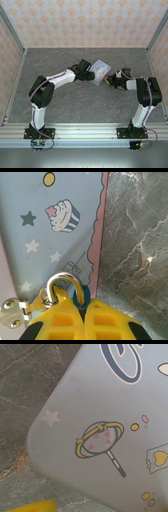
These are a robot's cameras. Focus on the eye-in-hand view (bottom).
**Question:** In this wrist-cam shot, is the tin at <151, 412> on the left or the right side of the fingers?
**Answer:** right

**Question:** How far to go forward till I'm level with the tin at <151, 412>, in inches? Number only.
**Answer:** 0.6

